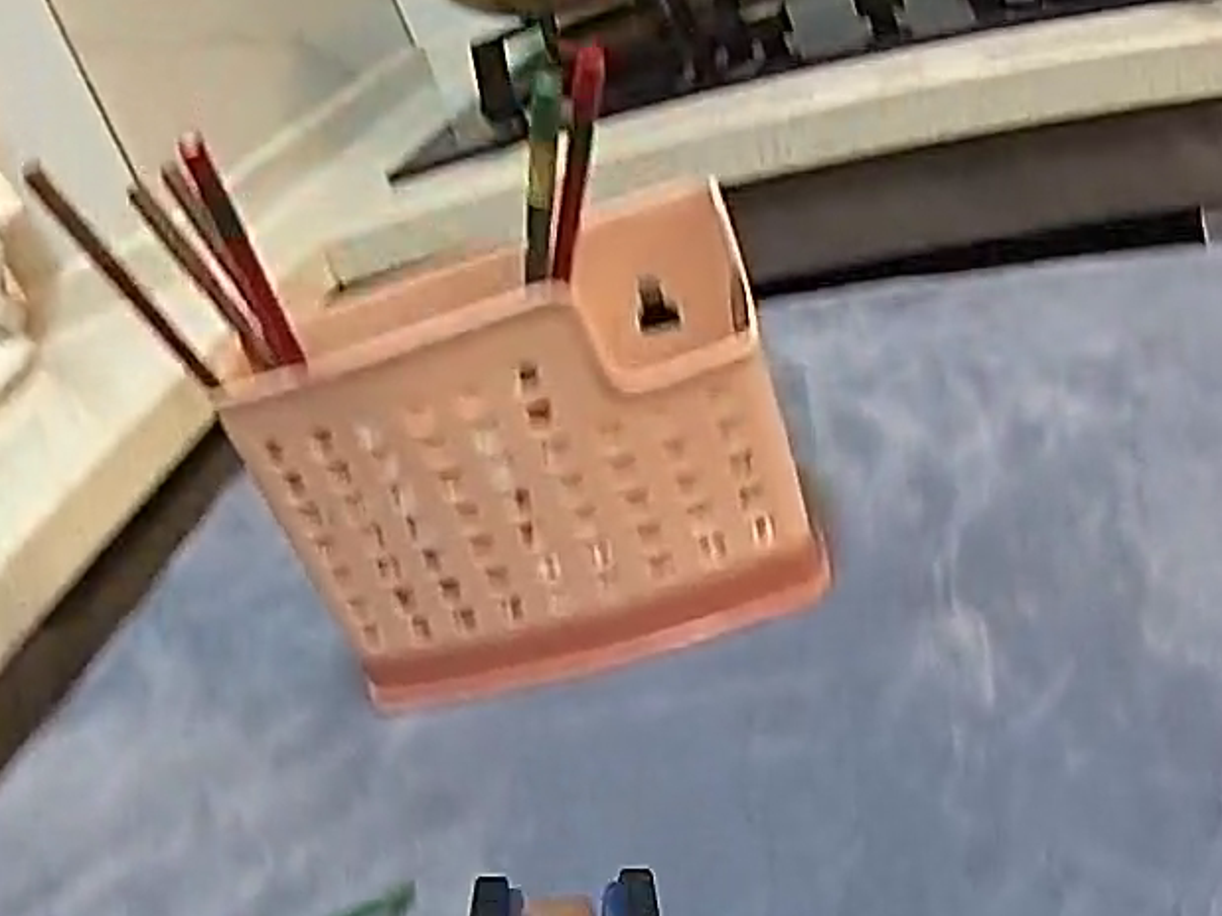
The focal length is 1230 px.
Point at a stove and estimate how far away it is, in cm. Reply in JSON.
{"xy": [686, 32], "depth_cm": 100.6}
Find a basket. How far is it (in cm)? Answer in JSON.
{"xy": [512, 478], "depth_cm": 41.3}
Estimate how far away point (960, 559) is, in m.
0.431
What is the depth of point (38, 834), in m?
0.497
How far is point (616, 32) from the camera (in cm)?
103.2
